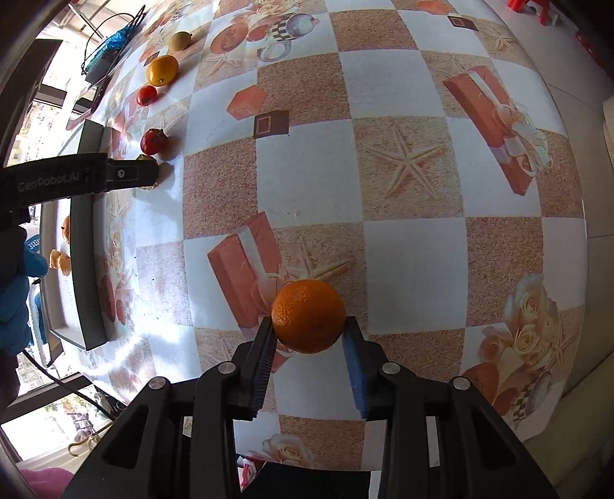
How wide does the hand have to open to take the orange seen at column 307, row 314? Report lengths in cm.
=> 3.5 centimeters.
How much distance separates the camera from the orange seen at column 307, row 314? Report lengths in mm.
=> 103 millimeters.
